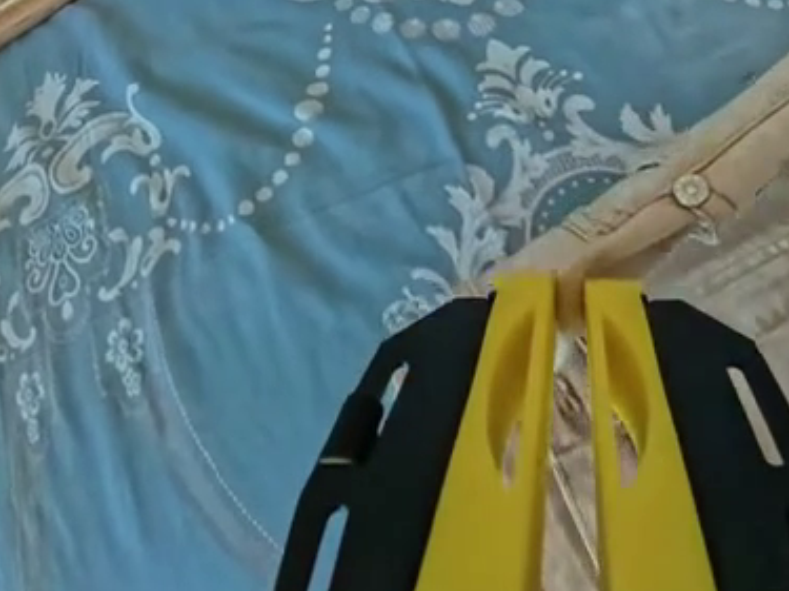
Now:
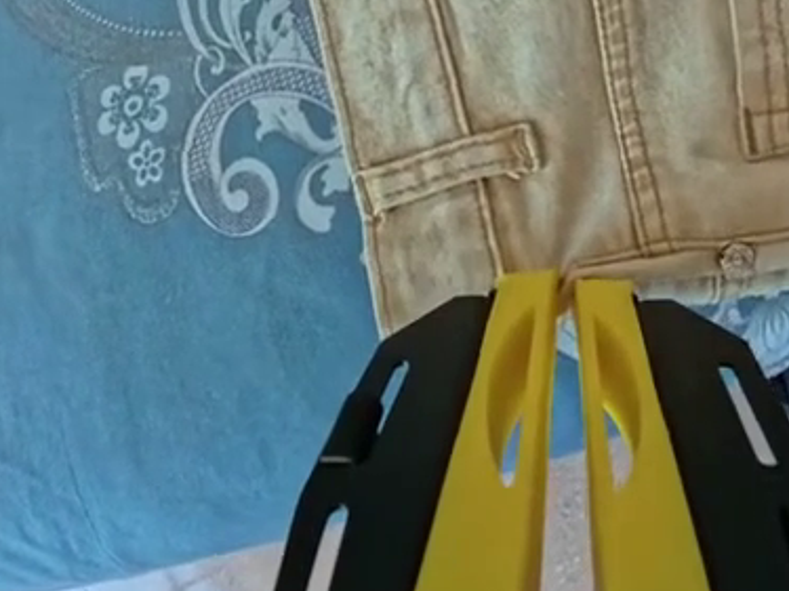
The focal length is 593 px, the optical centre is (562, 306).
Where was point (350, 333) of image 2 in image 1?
out of view
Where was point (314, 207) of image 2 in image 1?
out of view
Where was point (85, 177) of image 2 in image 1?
out of view
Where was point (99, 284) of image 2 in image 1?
out of view
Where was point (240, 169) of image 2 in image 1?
out of view
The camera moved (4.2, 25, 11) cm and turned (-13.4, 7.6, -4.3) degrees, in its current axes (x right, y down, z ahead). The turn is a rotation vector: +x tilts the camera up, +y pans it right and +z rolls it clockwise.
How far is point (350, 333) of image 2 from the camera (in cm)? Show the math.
Match in image 1: out of view, so can't triangulate
Estimated depth: about 26.6 cm
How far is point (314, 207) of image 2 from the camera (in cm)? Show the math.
Match in image 1: out of view, so can't triangulate
Estimated depth: about 26.6 cm
